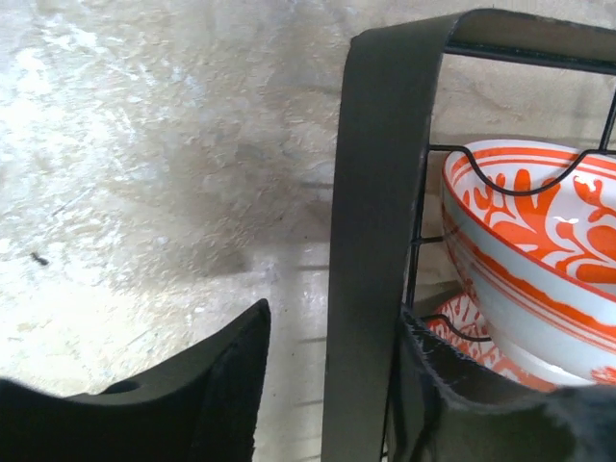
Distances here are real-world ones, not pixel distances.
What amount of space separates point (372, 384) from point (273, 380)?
85 mm

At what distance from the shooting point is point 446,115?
0.546ft

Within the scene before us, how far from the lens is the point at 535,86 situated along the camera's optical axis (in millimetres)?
173

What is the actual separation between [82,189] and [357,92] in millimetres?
95

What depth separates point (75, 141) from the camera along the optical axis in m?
0.137

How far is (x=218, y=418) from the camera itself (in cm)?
8.8

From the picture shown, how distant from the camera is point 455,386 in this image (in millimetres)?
70

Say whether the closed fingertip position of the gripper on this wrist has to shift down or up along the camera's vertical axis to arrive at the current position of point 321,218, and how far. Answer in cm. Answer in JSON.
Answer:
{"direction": "up", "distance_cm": 3.2}

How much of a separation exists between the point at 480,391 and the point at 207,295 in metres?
0.122

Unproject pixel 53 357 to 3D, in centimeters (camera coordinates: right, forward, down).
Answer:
(-9.2, 15.9, 4.6)

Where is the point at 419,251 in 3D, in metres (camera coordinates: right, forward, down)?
(0.051, 0.184, 0.009)

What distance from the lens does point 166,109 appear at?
0.140 meters

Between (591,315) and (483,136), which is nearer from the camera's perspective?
(591,315)

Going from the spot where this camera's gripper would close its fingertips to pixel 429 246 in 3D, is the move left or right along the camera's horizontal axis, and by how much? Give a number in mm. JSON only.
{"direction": "right", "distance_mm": 48}

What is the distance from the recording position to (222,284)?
0.166 m

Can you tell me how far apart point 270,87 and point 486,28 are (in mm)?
76

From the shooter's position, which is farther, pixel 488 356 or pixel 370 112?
pixel 488 356

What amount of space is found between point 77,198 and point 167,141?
3.4cm

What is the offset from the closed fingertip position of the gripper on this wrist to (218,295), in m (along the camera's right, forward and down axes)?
(-0.043, 0.019, -0.001)

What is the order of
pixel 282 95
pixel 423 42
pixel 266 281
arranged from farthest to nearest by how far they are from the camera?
1. pixel 266 281
2. pixel 282 95
3. pixel 423 42

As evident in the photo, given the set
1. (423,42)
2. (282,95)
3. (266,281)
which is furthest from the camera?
(266,281)

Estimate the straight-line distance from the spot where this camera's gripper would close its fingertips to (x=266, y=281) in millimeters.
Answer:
34

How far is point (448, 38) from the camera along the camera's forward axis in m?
0.077

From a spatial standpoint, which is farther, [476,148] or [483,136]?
[483,136]

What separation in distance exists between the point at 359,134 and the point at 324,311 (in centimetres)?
9.7

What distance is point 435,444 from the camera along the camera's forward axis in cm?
6.8

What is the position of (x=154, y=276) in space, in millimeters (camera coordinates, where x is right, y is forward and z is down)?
(-56, 158, 17)
